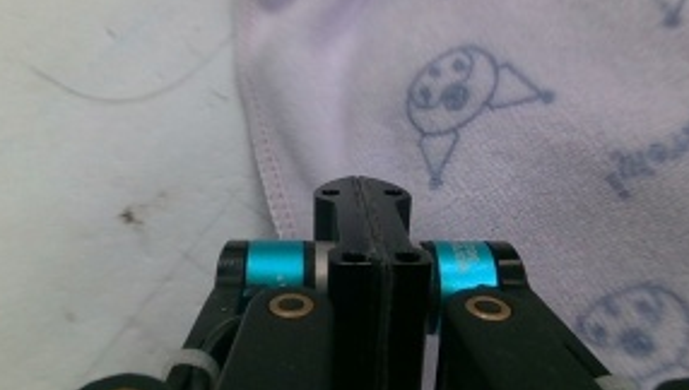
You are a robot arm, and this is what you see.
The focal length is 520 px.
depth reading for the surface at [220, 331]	8 cm
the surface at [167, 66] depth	15 cm
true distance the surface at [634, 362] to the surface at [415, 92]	8 cm
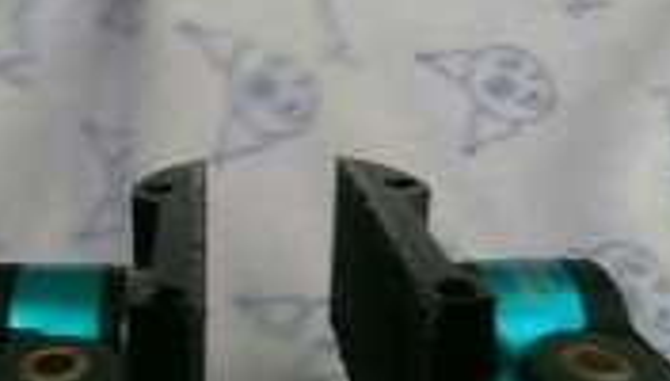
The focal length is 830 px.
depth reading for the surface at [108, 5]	20 cm
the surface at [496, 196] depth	18 cm
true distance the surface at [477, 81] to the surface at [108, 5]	9 cm
